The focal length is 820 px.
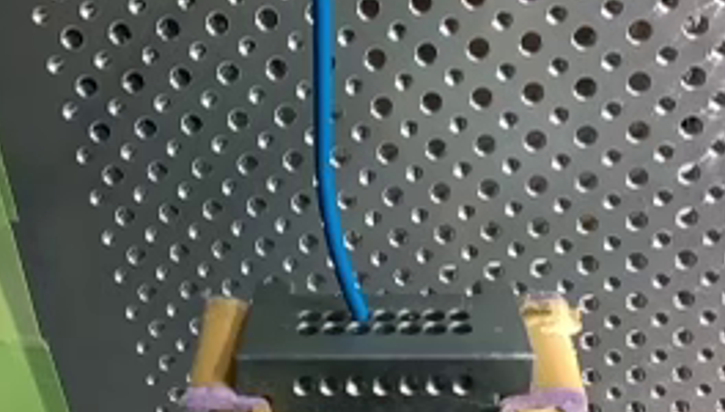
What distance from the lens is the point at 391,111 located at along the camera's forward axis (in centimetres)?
33.8

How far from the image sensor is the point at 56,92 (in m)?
0.343

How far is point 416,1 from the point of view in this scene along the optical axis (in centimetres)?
31.7

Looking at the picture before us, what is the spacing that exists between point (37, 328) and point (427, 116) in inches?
8.52

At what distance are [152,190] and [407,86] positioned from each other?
0.397 feet

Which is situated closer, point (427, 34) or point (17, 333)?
point (427, 34)

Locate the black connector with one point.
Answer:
[383, 380]

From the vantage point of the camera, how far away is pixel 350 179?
350 millimetres

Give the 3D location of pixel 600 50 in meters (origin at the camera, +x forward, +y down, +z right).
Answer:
(0.314, -0.059, 0.090)

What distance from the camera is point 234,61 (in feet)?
1.084

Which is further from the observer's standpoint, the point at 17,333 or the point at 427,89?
the point at 17,333

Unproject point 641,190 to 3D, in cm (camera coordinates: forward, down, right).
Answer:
(33.9, -0.6, 11.5)

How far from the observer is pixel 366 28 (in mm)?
320

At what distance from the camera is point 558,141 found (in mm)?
331

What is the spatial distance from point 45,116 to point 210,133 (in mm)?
69

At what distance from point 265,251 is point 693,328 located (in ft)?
0.637

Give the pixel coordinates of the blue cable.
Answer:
(322, 103)

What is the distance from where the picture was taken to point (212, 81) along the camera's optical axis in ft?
1.098
